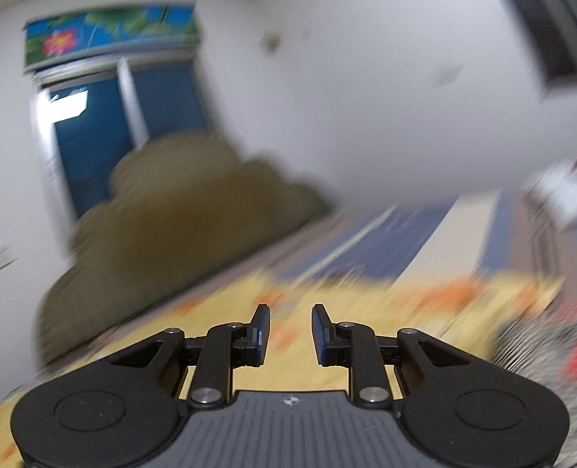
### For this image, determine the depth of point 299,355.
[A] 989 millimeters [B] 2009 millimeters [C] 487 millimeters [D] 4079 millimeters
C

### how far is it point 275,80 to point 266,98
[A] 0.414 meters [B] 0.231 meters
B

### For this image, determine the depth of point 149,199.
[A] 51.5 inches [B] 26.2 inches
A

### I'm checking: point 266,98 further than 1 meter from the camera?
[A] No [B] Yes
B

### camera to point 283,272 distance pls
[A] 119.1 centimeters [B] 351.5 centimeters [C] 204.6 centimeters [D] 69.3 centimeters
A

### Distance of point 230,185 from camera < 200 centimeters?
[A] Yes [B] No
A

